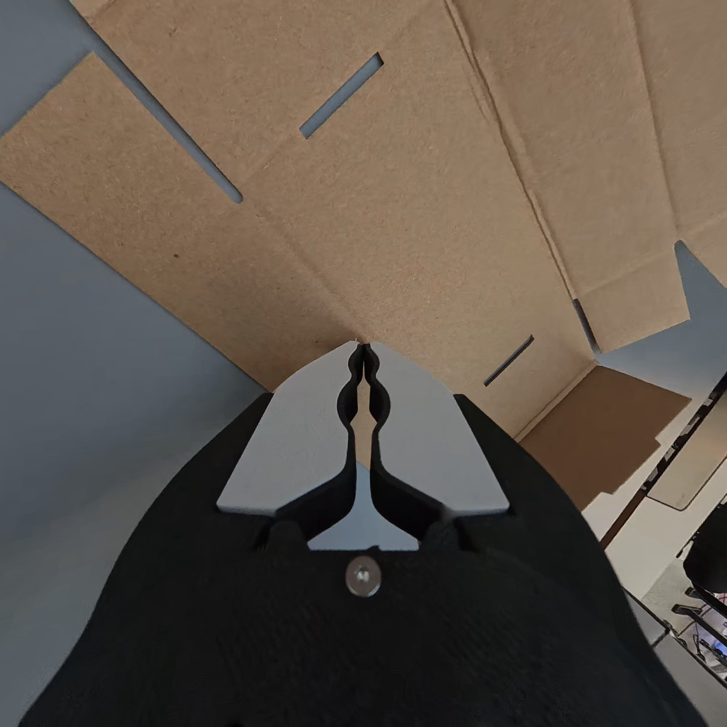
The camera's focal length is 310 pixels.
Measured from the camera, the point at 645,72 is 11.8cm away.
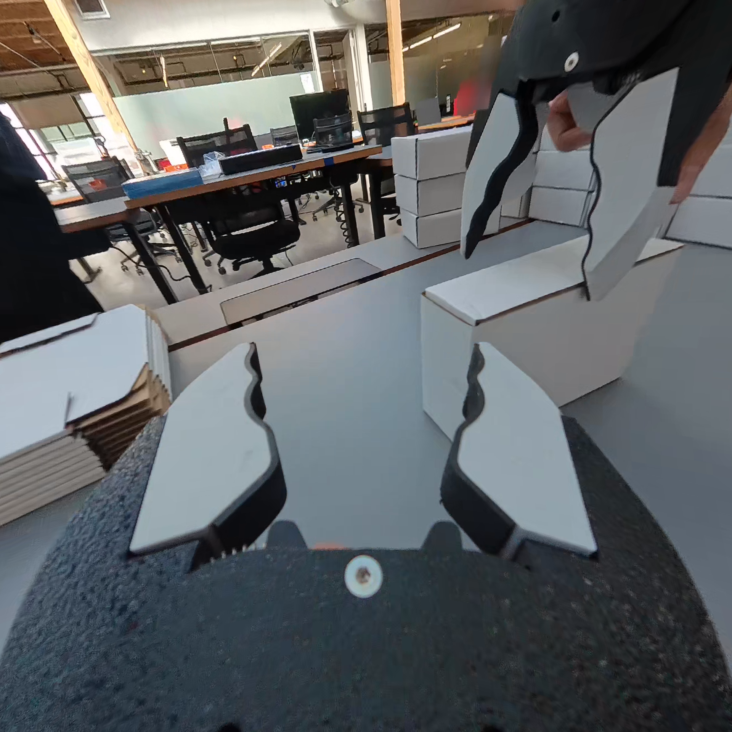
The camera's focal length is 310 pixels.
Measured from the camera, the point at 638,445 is 20.3cm away.
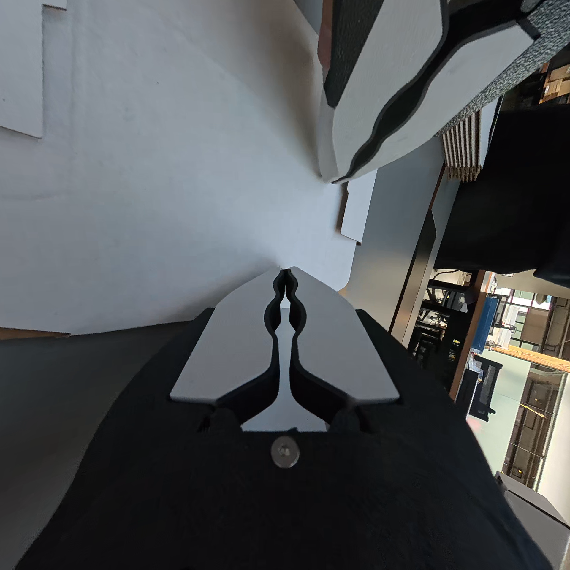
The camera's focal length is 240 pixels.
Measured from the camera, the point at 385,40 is 7.9cm away.
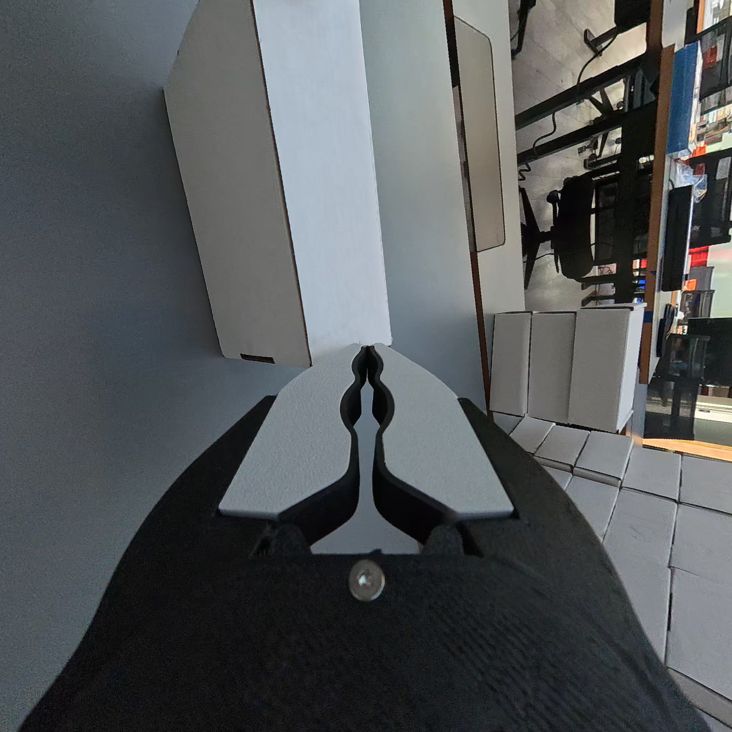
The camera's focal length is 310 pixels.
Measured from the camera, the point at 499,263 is 47.0cm away.
